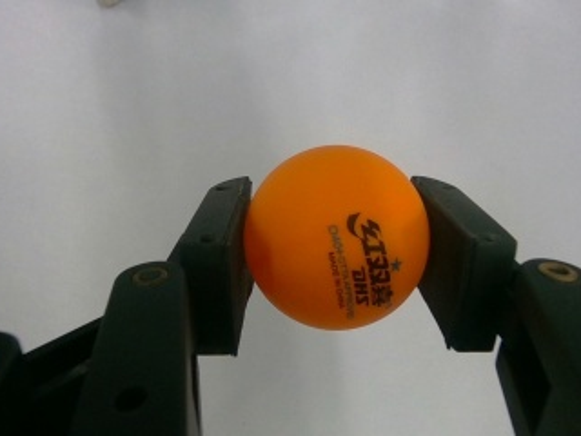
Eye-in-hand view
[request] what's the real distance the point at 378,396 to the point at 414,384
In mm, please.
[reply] 24 mm
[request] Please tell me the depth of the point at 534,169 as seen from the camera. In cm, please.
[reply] 22.1 cm
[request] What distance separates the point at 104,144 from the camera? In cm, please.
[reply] 23.4 cm
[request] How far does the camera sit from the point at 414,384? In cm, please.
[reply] 24.1 cm
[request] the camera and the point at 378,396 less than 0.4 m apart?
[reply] yes
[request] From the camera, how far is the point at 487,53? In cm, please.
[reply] 21.4 cm
